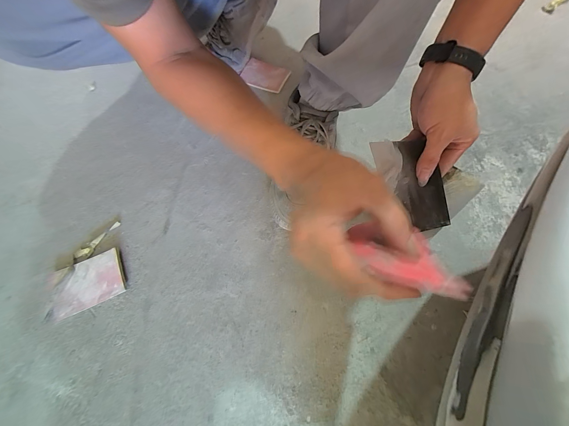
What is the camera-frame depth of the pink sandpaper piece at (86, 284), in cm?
36.2
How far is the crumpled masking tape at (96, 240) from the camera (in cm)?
39.4
